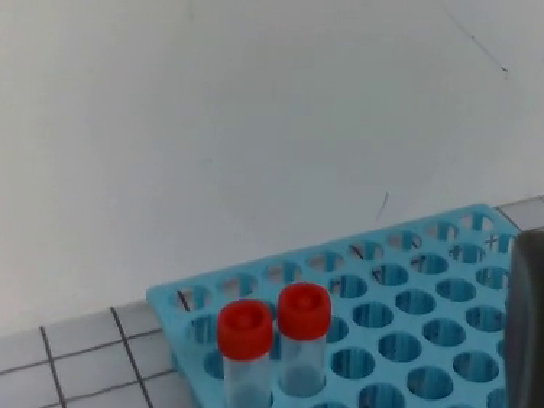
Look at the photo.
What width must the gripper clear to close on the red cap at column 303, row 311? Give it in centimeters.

3 centimeters

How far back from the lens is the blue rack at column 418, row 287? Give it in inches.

24 inches

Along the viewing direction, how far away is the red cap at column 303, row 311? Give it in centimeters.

49 centimeters

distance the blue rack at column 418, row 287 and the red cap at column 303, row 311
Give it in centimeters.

14 centimeters

